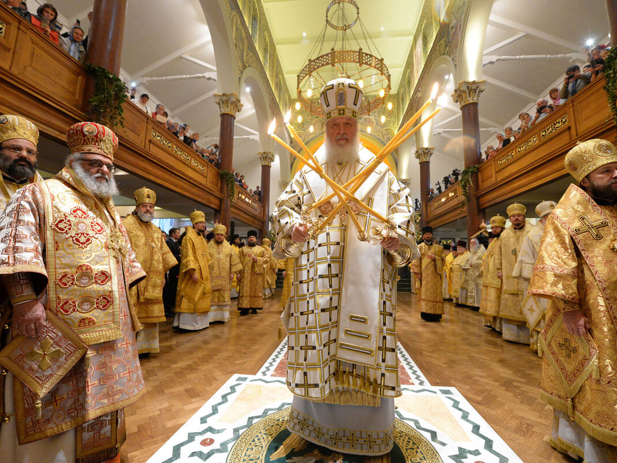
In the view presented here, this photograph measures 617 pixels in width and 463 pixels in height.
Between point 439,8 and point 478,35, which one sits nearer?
point 478,35

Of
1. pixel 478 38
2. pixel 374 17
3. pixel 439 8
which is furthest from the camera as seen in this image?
pixel 374 17

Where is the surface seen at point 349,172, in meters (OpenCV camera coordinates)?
(0.30, -0.44, 2.13)

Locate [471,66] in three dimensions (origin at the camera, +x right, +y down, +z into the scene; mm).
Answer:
(5027, -5077, 8781)

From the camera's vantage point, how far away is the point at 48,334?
59.6 inches

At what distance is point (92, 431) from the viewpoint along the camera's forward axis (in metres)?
1.65

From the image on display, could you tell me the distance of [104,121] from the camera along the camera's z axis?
4.42m

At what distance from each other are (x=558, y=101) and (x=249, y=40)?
10.4 metres

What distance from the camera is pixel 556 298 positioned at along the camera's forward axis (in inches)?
69.3

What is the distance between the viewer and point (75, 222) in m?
1.69

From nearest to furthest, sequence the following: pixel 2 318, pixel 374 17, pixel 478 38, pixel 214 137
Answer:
pixel 2 318 < pixel 478 38 < pixel 374 17 < pixel 214 137

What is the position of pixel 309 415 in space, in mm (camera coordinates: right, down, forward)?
(6, 1229, 1932)

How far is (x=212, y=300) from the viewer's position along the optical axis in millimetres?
6553

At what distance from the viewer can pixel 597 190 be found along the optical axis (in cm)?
190

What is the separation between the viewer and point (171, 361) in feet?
12.5

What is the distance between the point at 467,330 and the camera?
5.96 meters

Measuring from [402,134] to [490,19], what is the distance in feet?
41.6

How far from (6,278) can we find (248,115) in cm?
1821

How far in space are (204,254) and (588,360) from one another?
559 centimetres

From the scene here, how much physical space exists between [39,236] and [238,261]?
20.5ft

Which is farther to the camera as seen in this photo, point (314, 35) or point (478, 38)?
point (314, 35)

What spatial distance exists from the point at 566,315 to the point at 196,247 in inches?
210

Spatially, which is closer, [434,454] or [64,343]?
[64,343]
